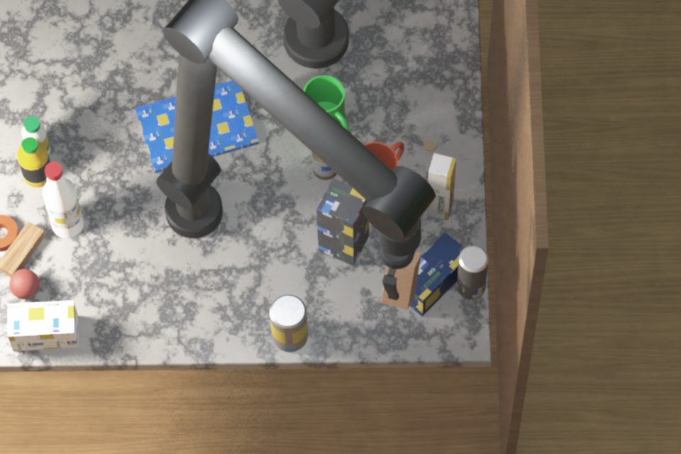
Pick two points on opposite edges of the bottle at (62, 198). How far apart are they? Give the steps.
Physical span ≈ 5.9 cm
Opposite edges: (45, 204), (77, 195)
Apparent span = √((77 − 45)² + (204 − 195)²) = 33 px
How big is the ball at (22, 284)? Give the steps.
Physical span ≈ 5.6 cm
Opposite edges: (13, 294), (35, 273)
Apparent span = √((35 − 13)² + (294 − 273)²) = 30 px
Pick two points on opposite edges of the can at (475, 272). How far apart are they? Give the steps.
Physical span ≈ 5.1 cm
Opposite edges: (458, 271), (486, 273)
Apparent span = √((486 − 458)² + (273 − 271)²) = 28 px
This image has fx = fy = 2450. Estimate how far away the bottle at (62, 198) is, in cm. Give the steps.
Distance from the camera = focal length × physical span ÷ apparent span = 2450 × 5.9 ÷ 33 = 438.0 cm
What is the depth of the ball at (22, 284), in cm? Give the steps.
Distance from the camera = focal length × physical span ÷ apparent span = 2450 × 5.6 ÷ 30 = 457.3 cm
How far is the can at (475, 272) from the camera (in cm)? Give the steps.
Distance from the camera = focal length × physical span ÷ apparent span = 2450 × 5.1 ÷ 28 = 446.2 cm
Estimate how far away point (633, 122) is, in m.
5.405
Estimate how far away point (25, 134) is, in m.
4.587
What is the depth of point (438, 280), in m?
4.466
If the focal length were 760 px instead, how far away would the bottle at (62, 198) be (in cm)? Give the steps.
Distance from the camera = focal length × physical span ÷ apparent span = 760 × 5.9 ÷ 33 = 135.9 cm
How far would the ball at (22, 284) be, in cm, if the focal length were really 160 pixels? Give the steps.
Distance from the camera = focal length × physical span ÷ apparent span = 160 × 5.6 ÷ 30 = 29.9 cm
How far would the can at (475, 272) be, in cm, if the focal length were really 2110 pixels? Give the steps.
Distance from the camera = focal length × physical span ÷ apparent span = 2110 × 5.1 ÷ 28 = 384.3 cm
